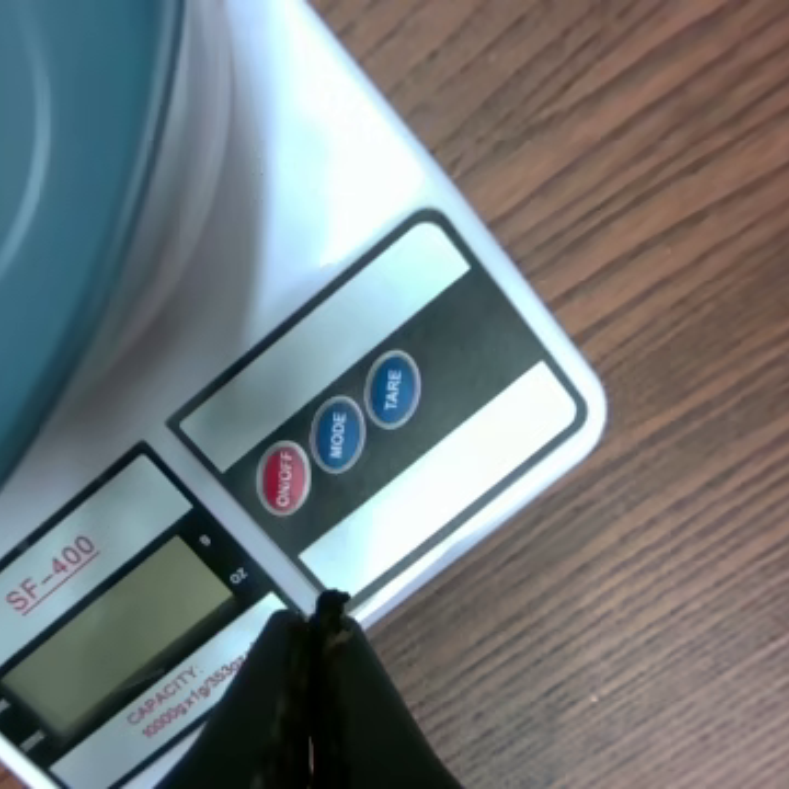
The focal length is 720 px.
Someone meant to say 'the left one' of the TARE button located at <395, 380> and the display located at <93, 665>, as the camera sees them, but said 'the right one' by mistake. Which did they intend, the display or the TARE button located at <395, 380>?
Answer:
The display.
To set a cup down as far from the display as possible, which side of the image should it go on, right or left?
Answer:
Right.
